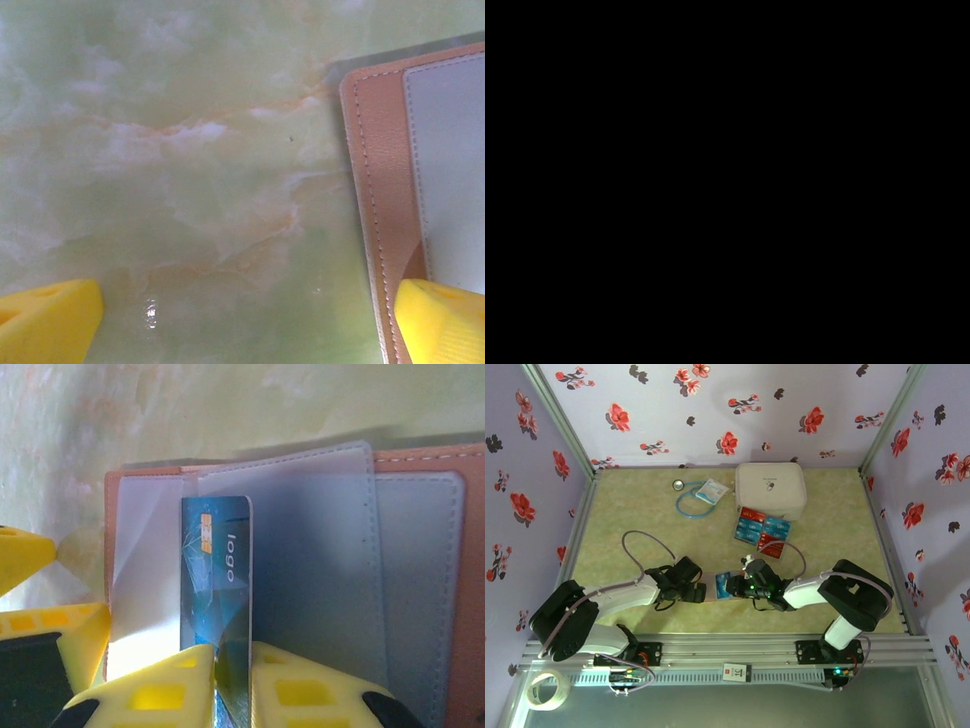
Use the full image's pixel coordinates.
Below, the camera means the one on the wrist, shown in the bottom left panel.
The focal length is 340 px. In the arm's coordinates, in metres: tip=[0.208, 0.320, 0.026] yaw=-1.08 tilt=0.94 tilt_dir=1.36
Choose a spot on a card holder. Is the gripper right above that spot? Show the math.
Card holder: pixel (475, 603)
Going straight down, the gripper lands at: (230, 659)
Gap right in the picture ≈ 0.054 m
Gap up in the picture ≈ 0.016 m
Picture right, in the arm's axes = (cos(yaw), sin(yaw)) = (cos(-1.08), sin(-1.08)) = (0.471, -0.882)
Picture up, in the arm's axes = (-sin(yaw), cos(yaw)) = (0.882, 0.471)
Move = gap right · picture right + gap up · picture up = 0.054 · (0.471, -0.882) + 0.016 · (0.882, 0.471) = (0.040, -0.040) m
Target = tip + move = (0.208, 0.320) + (0.040, -0.040) = (0.248, 0.280) m
Length of the move = √(0.040² + (-0.040)²) = 0.057 m
Lined up (within 0.02 m)? 0.057 ≥ 0.02, so no
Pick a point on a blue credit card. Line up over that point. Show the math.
Blue credit card: pixel (217, 560)
Going straight down, the gripper lands at: (230, 659)
Gap right in the picture ≈ -0.002 m
Gap up in the picture ≈ 0.027 m
Picture right, in the arm's axes = (cos(yaw), sin(yaw)) = (cos(-1.08), sin(-1.08)) = (0.471, -0.882)
Picture up, in the arm's axes = (-sin(yaw), cos(yaw)) = (0.882, 0.471)
Move = gap right · picture right + gap up · picture up = -0.002 · (0.471, -0.882) + 0.027 · (0.882, 0.471) = (0.023, 0.014) m
Target = tip + move = (0.208, 0.320) + (0.023, 0.014) = (0.231, 0.334) m
Length of the move = √(0.023² + 0.014²) = 0.027 m
Lined up before moving (within 0.02 m)? 0.027 ≥ 0.02, so no
